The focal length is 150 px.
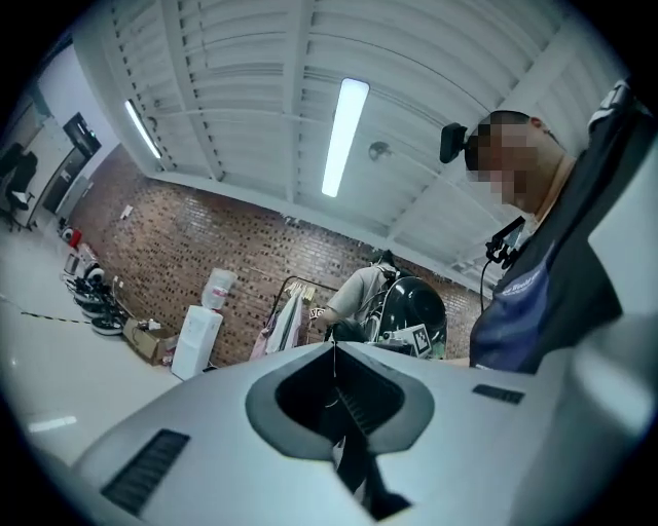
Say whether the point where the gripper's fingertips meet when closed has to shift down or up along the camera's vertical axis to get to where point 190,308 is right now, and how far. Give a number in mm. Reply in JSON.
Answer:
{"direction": "down", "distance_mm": 411}

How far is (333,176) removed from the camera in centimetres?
145.3

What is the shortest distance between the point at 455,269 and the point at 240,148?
13.911 feet

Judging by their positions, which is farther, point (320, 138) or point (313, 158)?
point (313, 158)

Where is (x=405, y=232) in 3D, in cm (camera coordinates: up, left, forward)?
(58.0, -125.6, 250.5)

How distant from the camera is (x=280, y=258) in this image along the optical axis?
203.9 centimetres

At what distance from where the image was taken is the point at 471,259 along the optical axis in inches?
81.69

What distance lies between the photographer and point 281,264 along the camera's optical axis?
2015 millimetres

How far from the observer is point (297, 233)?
7.224 feet

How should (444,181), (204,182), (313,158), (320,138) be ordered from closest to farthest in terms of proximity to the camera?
(444,181)
(320,138)
(313,158)
(204,182)

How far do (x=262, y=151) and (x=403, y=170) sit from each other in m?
1.87

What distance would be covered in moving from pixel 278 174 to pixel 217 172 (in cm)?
123.0

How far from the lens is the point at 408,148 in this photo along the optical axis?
1300 millimetres

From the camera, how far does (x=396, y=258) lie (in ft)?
7.99

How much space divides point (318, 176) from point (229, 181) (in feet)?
5.47

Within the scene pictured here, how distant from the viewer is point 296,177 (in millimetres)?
2027

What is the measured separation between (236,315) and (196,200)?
2.08m

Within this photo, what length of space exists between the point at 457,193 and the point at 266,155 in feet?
8.41

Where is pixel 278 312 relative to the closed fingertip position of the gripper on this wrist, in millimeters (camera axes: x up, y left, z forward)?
(-422, 562, 1387)

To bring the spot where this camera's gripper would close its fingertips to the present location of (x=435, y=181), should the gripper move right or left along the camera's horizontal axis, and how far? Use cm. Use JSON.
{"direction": "right", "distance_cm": 117.6}

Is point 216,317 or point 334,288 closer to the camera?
point 216,317

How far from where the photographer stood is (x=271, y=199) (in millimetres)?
2288

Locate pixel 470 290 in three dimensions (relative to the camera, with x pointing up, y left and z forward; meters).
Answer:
(-0.505, -2.893, 2.622)

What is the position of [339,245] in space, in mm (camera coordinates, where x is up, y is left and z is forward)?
(316, -106, 2288)

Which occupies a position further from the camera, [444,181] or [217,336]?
[217,336]

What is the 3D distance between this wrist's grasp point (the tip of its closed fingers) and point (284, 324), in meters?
1.23

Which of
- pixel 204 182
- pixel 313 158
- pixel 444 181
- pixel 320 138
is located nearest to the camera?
pixel 444 181
